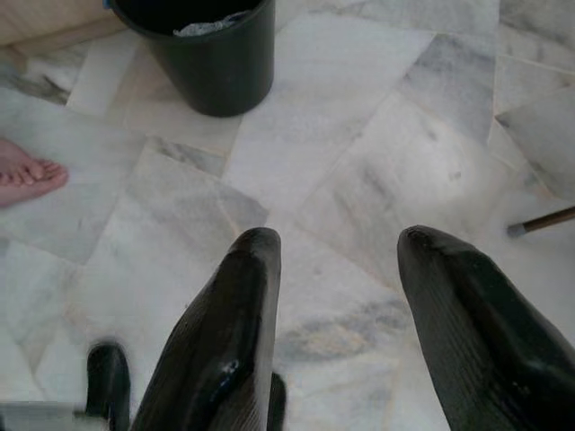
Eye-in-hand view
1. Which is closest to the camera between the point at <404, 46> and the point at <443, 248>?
the point at <443, 248>
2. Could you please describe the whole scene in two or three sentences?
The camera looks down past two dark, ribbed gripper fingers at a floor of pale marble with grey veining. A dark round bin with something crumpled inside stands near the top, and a bare foot is visible at the left edge. A thin rod with a dark tip enters from the right, and a few dark objects show near the bottom left.
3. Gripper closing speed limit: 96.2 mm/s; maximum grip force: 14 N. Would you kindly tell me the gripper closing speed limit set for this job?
96.2 mm/s
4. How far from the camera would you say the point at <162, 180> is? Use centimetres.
78.1 centimeters
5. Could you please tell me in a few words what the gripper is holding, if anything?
Nothing; the gripper is empty.
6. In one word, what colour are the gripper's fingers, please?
Black
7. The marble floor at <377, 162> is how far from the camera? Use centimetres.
77.5 centimeters
